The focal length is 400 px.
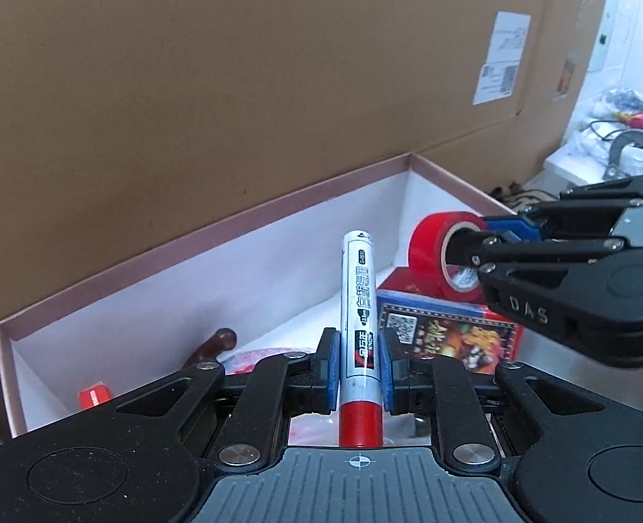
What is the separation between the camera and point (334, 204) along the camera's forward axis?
272mm

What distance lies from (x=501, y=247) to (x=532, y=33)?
31.0 centimetres

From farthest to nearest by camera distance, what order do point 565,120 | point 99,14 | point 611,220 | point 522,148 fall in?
point 565,120 → point 522,148 → point 611,220 → point 99,14

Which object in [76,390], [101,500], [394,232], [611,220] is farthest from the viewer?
[394,232]

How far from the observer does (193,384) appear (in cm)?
8.9

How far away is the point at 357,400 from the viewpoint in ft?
0.37

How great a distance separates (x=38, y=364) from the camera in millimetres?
174

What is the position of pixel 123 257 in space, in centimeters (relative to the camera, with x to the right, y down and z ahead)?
(-10.5, -0.1, 19.2)

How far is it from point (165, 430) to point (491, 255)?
0.479 ft

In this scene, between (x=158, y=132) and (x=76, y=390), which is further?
(x=76, y=390)

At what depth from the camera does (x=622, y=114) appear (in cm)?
71.9

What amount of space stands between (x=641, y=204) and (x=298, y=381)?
15.6 centimetres

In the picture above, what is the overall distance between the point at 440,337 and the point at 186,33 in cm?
20.2

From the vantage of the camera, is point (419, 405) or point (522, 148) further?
point (522, 148)

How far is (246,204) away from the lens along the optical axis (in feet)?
0.75

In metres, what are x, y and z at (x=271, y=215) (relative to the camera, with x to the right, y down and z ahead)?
(-0.030, -0.028, 0.241)

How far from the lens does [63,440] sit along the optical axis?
58mm

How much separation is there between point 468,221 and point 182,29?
0.16 m

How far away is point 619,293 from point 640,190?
0.277 feet

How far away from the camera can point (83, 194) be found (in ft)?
0.52

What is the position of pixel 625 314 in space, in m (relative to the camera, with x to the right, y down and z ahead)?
(0.086, 0.016, 0.089)

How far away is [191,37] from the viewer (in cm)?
14.8

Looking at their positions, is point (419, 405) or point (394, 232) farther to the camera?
point (394, 232)
